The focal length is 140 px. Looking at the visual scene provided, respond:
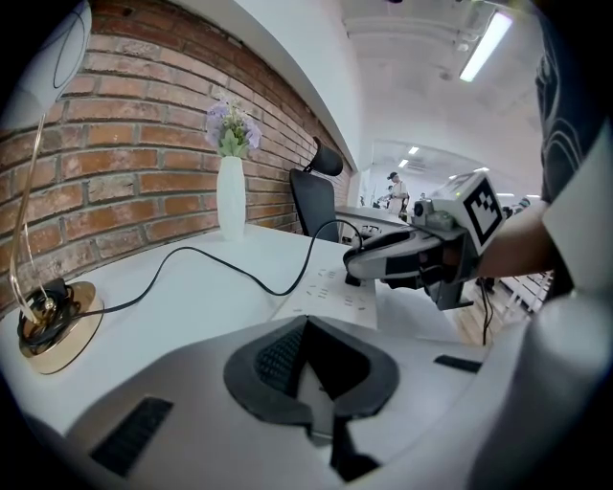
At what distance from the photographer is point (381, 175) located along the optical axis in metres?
4.047

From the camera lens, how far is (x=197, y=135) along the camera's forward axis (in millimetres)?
292

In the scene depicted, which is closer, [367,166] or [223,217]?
[223,217]

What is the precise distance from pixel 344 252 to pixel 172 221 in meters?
0.465

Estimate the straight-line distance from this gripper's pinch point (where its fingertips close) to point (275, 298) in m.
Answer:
0.090

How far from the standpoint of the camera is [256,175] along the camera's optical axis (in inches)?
21.69

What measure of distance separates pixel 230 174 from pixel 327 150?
23.76 inches

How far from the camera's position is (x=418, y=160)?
3.299 meters

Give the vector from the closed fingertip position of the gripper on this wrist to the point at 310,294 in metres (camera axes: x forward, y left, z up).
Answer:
(0.045, 0.003, -0.001)

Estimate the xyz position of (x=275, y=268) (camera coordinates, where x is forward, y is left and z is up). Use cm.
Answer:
(25.6, 5.6, -4.2)

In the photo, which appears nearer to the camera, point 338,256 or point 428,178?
point 338,256

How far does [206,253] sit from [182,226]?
0.158 m

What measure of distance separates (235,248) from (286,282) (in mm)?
180

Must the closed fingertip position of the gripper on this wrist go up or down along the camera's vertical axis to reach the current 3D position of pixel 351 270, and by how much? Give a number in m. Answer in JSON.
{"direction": "up", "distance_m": 0.024}

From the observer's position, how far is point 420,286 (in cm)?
18.1

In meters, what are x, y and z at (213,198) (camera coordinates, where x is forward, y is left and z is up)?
(0.405, 0.299, 0.149)

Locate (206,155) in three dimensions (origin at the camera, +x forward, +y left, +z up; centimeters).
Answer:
(33.9, 29.7, 26.7)

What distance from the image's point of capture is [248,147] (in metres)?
0.300

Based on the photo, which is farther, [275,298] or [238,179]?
[238,179]

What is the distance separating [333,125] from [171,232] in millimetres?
1195

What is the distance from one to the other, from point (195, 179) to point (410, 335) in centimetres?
57.1

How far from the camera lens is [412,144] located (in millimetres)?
2007

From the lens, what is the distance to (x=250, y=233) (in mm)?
435

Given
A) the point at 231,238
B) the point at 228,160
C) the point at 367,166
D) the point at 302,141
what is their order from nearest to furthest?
the point at 228,160
the point at 231,238
the point at 302,141
the point at 367,166

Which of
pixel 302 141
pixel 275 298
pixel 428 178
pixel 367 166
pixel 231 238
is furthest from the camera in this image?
pixel 428 178

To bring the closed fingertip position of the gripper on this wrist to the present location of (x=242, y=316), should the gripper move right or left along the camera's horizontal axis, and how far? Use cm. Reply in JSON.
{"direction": "left", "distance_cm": 8.0}

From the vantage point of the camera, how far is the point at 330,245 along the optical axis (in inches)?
15.76
